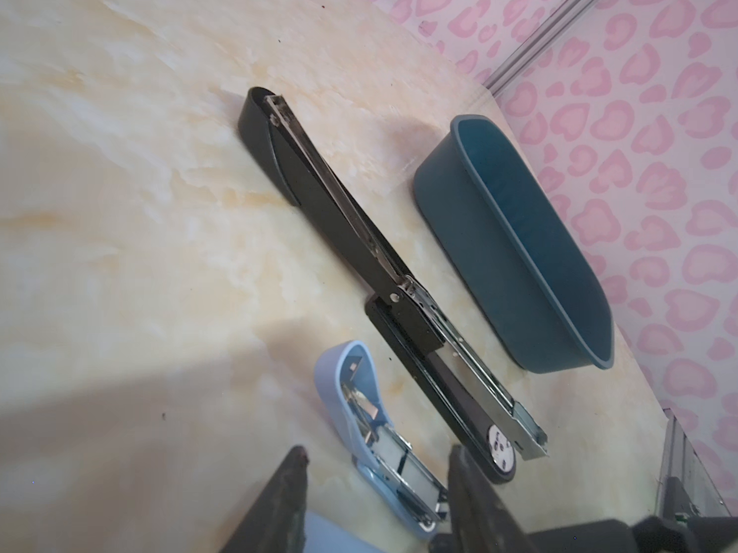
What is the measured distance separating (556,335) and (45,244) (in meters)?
0.310

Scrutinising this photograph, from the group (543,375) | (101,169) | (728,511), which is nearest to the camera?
(101,169)

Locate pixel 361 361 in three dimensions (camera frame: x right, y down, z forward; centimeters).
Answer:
(-0.3, 3.6, 14.9)

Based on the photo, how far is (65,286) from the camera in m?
0.124

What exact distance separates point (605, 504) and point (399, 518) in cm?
26.5

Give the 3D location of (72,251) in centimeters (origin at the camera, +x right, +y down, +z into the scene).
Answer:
(-11.4, -0.9, 13.0)

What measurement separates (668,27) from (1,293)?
0.914 meters

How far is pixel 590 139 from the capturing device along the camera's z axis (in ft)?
2.210

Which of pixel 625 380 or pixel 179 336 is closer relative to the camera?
pixel 179 336

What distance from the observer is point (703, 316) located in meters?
0.576

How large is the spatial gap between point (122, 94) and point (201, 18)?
0.341 ft

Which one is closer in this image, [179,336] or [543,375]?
[179,336]

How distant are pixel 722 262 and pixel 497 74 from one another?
555 millimetres

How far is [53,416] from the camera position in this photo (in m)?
0.109

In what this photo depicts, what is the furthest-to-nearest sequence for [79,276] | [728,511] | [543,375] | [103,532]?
[728,511] → [543,375] → [79,276] → [103,532]

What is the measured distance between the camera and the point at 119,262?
138 millimetres

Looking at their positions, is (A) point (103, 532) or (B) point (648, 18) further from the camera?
(B) point (648, 18)

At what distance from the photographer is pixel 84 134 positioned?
151 mm

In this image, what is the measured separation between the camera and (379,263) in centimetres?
20.1

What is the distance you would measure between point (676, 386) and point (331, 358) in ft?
2.534

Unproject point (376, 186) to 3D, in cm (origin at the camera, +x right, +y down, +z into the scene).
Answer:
(0.7, -7.2, 28.4)

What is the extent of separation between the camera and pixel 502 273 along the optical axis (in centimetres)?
27.4

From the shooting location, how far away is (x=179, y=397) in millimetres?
132
